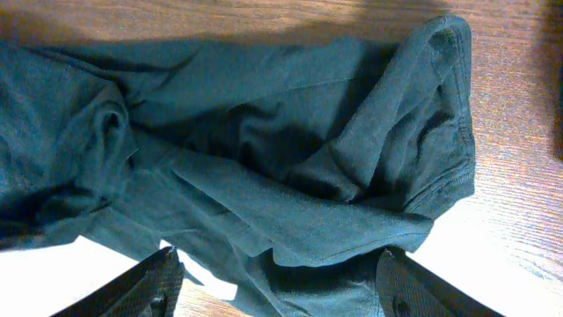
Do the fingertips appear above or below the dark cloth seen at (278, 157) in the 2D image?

Below

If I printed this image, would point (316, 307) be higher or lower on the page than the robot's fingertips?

Lower

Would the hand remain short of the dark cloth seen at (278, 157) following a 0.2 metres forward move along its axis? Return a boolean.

False

